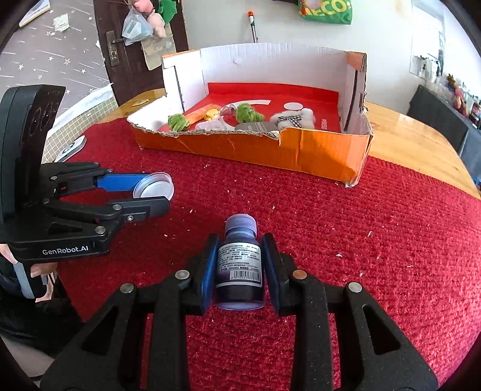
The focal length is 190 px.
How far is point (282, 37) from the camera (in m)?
0.89
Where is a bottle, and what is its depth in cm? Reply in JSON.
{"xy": [240, 265], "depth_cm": 8.1}
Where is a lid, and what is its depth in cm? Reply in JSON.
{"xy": [155, 186], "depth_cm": 16.5}
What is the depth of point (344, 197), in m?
0.14
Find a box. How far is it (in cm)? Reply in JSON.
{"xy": [240, 150], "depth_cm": 15.9}
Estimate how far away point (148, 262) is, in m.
0.12
